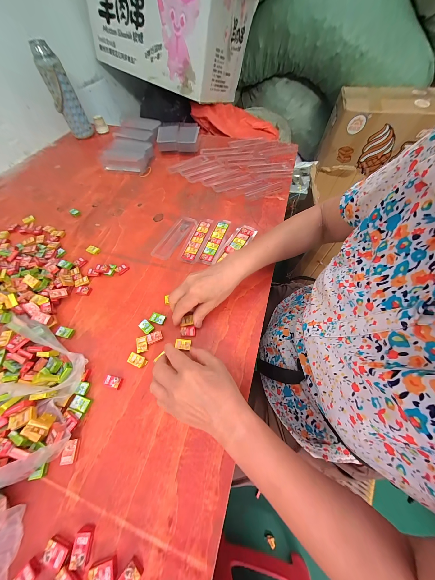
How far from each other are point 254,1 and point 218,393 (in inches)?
48.17

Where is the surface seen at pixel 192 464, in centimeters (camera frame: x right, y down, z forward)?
(-3.2, 22.2, 23.3)

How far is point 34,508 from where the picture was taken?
0.703 ft

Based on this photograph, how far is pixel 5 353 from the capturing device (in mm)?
290

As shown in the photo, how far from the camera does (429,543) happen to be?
6.62 inches

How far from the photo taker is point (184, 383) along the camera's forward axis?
0.215 meters

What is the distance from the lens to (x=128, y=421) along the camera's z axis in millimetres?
258

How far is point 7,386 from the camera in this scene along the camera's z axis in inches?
10.07

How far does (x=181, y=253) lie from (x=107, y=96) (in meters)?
0.971

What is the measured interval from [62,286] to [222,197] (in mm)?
425

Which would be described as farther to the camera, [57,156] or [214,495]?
[57,156]

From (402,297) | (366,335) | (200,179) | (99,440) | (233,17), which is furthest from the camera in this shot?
(233,17)

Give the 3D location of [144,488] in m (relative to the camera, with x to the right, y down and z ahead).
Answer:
(-0.089, 0.243, 0.225)

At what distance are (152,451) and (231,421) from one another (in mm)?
128

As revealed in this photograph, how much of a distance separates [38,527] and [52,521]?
13mm

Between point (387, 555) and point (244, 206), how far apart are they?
1.816 ft

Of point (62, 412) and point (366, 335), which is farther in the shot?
point (62, 412)

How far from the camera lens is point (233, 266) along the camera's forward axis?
0.292 meters

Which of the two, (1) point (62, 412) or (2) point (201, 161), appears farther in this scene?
(2) point (201, 161)

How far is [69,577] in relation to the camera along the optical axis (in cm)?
18.6

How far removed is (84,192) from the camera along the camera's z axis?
0.529 meters

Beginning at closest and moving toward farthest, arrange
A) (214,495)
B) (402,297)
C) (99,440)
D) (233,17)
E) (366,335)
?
1. (402,297)
2. (366,335)
3. (214,495)
4. (99,440)
5. (233,17)

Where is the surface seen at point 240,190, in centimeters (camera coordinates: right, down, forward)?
(6.2, -27.6, 50.9)
